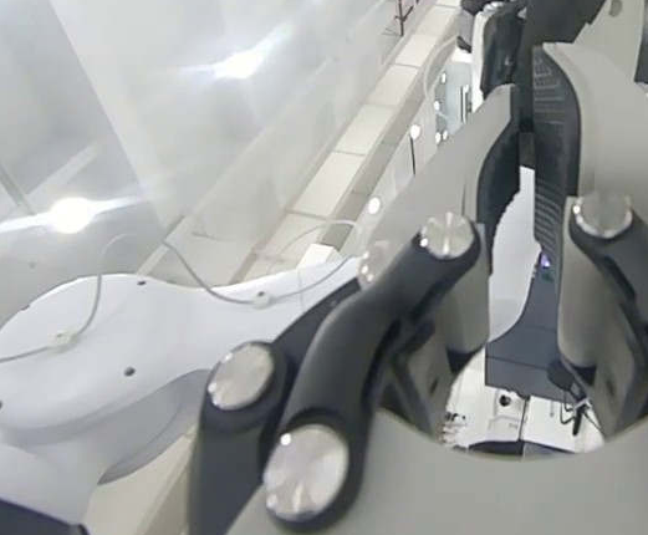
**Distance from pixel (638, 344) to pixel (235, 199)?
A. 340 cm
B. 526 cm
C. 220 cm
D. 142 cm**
B

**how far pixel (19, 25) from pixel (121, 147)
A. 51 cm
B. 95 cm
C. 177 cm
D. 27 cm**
B

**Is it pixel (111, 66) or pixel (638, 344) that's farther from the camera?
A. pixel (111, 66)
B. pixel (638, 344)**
A

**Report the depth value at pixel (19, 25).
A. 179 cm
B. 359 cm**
B

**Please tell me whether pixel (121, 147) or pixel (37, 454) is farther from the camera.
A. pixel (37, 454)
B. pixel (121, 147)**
B

